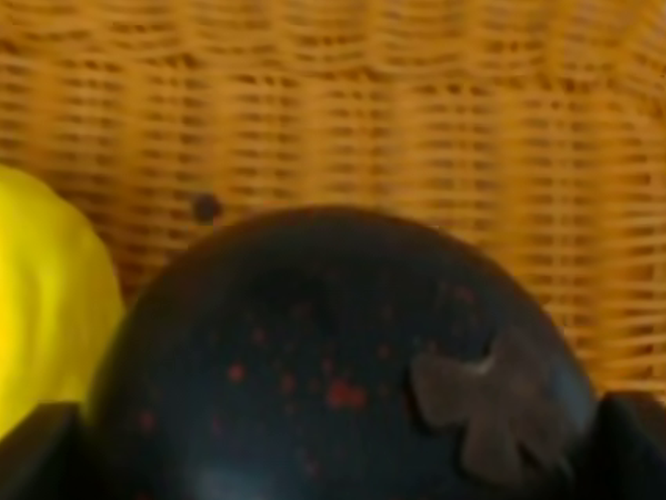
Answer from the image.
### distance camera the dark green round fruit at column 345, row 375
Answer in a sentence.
The depth of the dark green round fruit at column 345, row 375 is 101 mm.

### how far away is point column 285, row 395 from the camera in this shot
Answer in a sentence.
Judging by eye, point column 285, row 395 is 100 mm from the camera.

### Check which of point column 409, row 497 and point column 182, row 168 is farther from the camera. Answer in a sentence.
Ranking point column 409, row 497 and point column 182, row 168 by depth, the farther comes out as point column 182, row 168.

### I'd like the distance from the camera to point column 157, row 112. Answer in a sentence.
The image puts point column 157, row 112 at a depth of 251 mm.

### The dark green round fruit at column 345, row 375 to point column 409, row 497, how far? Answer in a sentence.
A string stretched from the dark green round fruit at column 345, row 375 to point column 409, row 497 would measure 14 mm.

